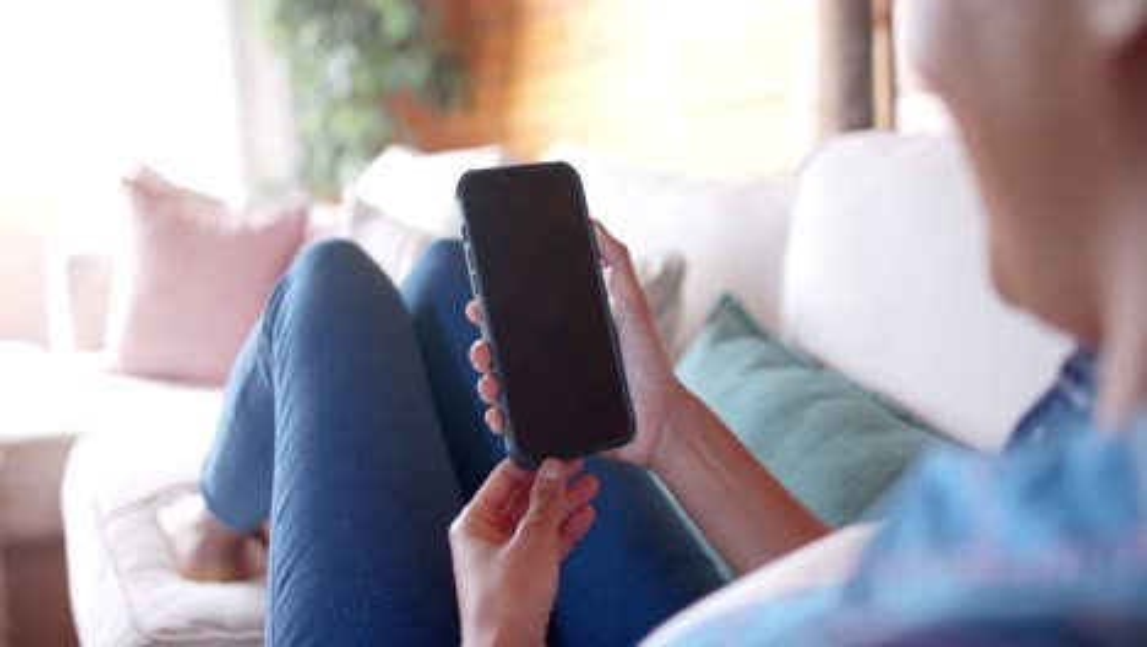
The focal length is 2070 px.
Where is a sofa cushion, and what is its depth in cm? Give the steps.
Position in the image: (910, 287)
Edge pixels: (822, 148), (1006, 435)
Size in pixels = sqrt((1006 - 822)**2 + (435 - 148)**2) = 341 px
True size ~ 42.3 cm
Distance from the camera = focal length * true size / size in pixels = 2070 * 42.3 / 341 = 256.8 cm
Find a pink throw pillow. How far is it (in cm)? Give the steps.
Position in the image: (194, 280)
Edge pixels: (140, 373), (234, 207)
Size in pixels = sqrt((234 - 140)**2 + (373 - 207)**2) = 191 px
True size ~ 43.5 cm
Distance from the camera = focal length * true size / size in pixels = 2070 * 43.5 / 191 = 471.4 cm
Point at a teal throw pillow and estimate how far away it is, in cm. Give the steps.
Position in the image: (800, 415)
Edge pixels: (697, 336), (890, 484)
Size in pixels = sqrt((890 - 697)**2 + (484 - 336)**2) = 243 px
True size ~ 29.3 cm
Distance from the camera = focal length * true size / size in pixels = 2070 * 29.3 / 243 = 249.6 cm
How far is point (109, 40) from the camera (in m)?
6.235
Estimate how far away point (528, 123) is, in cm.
632.4
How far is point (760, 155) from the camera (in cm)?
477.8
